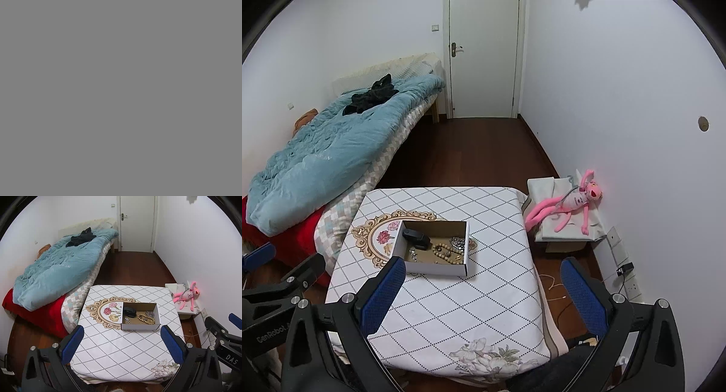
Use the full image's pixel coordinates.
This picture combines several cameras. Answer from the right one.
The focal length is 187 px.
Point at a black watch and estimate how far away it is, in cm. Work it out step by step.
Pixel: (417, 237)
Endpoints: (403, 229), (430, 248)
Span in pixels = √((430 - 403)² + (248 - 229)²) = 33 px
True span ≈ 8.4 cm
Depth = focal length · true span / span in pixels = 187 · 8.4 / 33 = 47.6 cm
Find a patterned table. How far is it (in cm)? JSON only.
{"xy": [453, 302], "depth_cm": 38.6}
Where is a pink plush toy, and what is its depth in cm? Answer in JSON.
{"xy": [571, 205], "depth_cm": 87.9}
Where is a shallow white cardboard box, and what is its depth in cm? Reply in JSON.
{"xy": [435, 268], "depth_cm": 40.1}
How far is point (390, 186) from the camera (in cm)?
132.3
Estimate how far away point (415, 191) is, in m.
0.637
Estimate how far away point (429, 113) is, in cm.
218.6
